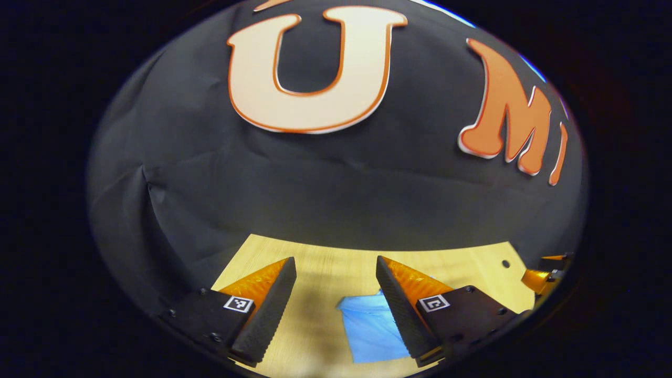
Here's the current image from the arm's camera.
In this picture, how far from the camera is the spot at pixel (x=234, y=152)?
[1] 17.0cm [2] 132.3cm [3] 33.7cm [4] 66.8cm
[3]
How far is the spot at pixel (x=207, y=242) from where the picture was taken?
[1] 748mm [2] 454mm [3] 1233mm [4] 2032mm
[2]
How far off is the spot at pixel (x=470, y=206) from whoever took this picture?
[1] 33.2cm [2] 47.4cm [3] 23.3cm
[1]
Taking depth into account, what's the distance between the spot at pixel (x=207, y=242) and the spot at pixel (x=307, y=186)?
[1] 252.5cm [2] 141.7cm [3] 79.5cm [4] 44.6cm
[4]
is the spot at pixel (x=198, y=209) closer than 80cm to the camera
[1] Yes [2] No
[1]
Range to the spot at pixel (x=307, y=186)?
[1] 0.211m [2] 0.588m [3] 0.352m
[3]
